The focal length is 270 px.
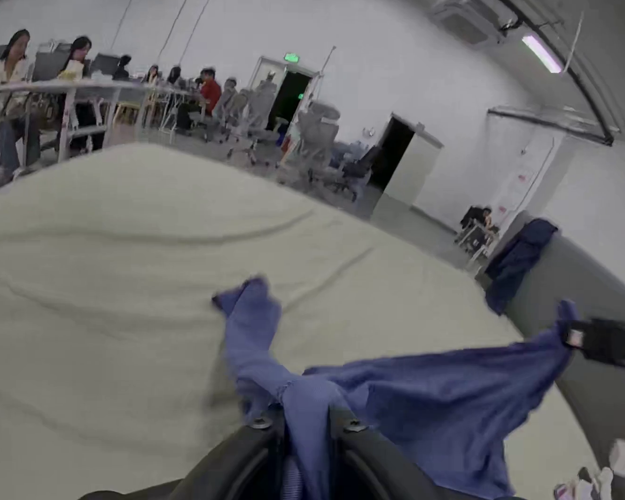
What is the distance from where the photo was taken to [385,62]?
5.70 m

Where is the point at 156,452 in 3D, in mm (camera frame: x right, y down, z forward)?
(-158, 193, 181)

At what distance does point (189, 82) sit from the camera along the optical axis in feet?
13.19

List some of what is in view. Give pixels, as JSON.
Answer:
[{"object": "blue shirt", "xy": [424, 398]}]

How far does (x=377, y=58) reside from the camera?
5.66 meters

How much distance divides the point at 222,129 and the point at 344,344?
494.8 centimetres

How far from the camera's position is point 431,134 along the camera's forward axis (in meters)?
6.52

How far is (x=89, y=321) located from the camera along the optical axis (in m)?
0.27

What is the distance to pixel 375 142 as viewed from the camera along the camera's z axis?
6.67 meters

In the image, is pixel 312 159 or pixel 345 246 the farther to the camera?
pixel 312 159

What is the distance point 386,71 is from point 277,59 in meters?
2.71

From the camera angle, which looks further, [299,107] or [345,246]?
[299,107]

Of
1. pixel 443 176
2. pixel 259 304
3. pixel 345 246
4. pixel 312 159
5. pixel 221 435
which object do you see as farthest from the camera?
pixel 443 176

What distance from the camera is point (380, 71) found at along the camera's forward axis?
580.4 centimetres

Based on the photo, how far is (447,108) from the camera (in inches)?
242.70

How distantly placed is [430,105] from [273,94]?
4902 millimetres

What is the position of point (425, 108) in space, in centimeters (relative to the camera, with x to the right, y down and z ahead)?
(295.1, -388.3, 620.4)

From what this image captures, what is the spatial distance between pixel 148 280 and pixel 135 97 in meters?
1.72
